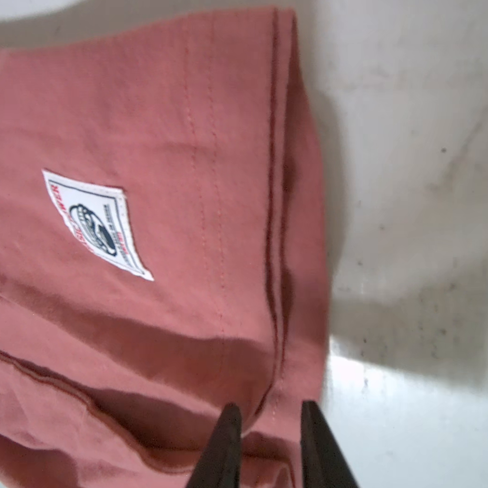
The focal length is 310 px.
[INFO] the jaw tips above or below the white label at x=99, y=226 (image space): Below.
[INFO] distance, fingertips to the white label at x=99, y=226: 87 mm.
